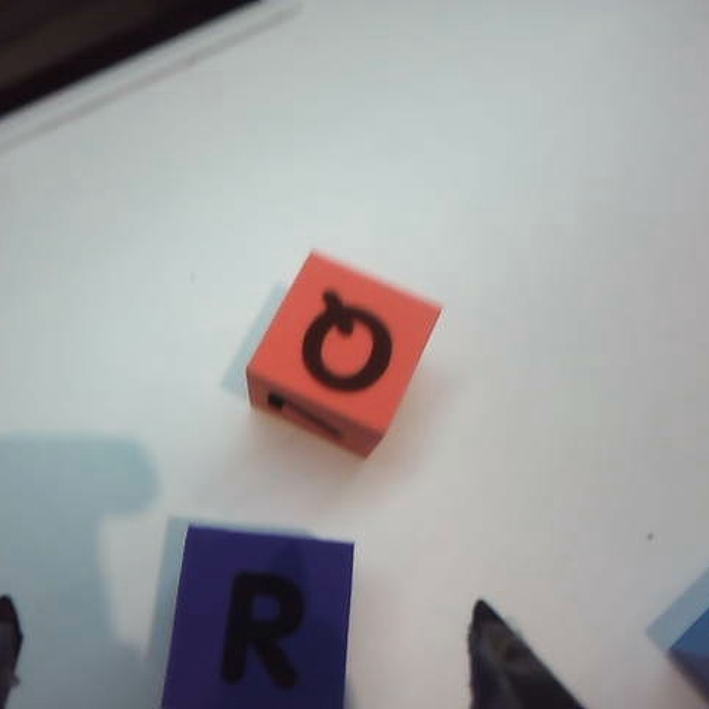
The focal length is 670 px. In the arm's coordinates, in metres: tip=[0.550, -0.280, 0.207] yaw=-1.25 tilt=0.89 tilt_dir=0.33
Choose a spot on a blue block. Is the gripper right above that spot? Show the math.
Blue block: at (262, 601)
Going straight down, the gripper lands at: (269, 626)
Offset right in the image ≈ -0.002 m
Offset up in the image ≈ 0.006 m
Image right, in the arm's axes = (cos(yaw), sin(yaw)) = (cos(-1.25), sin(-1.25)) = (0.315, -0.949)
Image up, in the arm's axes = (-sin(yaw), cos(yaw)) = (0.949, 0.315)
Move = offset right × image right + offset up × image up = -0.002 × (0.315, -0.949) + 0.006 × (0.949, 0.315) = (0.005, 0.004) m
Target = tip + move = (0.550, -0.280) + (0.005, 0.004) = (0.555, -0.276) m
Length of the move = √(0.005² + 0.004²) = 0.006 m
Lined up (within 0.02 m)? 0.006 < 0.02, so yes
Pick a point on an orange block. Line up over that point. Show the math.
Orange block: at (331, 368)
Going straight down, the gripper lands at: (269, 626)
Offset right in the image ≈ 0.017 m
Offset up in the image ≈ 0.079 m
Image right, in the arm's axes = (cos(yaw), sin(yaw)) = (cos(-1.25), sin(-1.25)) = (0.315, -0.949)
Image up, in the arm's axes = (-sin(yaw), cos(yaw)) = (0.949, 0.315)
Move = offset right × image right + offset up × image up = 0.017 × (0.315, -0.949) + 0.079 × (0.949, 0.315) = (0.080, 0.009) m
Target = tip + move = (0.550, -0.280) + (0.080, 0.009) = (0.630, -0.271) m
Length of the move = √(0.080² + 0.009²) = 0.081 m
Already lined up (within 0.02 m)? 0.081 ≥ 0.02, so no
